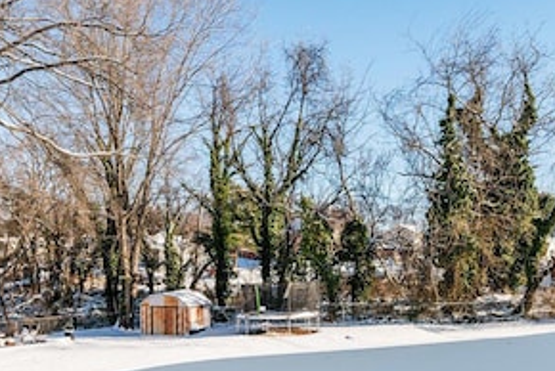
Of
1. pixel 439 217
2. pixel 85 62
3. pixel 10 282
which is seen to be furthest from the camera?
pixel 10 282

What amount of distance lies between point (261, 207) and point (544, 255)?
31.6 ft

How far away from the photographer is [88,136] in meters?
18.6

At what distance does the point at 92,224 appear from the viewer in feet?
71.4

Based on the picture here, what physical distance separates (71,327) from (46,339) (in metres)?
2.83

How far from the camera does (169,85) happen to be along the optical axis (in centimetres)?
2010

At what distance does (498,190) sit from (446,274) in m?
3.13

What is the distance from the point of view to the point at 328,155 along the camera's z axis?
901 inches

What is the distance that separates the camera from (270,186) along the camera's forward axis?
886 inches

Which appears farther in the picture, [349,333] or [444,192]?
[444,192]

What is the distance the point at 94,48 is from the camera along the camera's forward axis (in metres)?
11.2

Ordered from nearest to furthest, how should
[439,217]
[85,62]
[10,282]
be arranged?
[85,62]
[439,217]
[10,282]

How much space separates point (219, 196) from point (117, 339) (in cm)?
825

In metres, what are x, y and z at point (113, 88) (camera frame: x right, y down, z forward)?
(-3.20, -1.82, 11.72)

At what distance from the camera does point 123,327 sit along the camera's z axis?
1879 centimetres

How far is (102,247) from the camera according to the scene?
22.4 m

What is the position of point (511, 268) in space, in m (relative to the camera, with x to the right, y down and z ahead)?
(7.14, 2.64, 18.53)

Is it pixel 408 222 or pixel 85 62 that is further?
pixel 408 222

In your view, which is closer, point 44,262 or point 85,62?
point 85,62

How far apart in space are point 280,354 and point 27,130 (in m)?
5.77

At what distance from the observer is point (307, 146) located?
2300cm

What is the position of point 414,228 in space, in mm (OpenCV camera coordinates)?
(4532, 1534, 20224)

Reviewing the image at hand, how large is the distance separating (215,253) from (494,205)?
9.92m
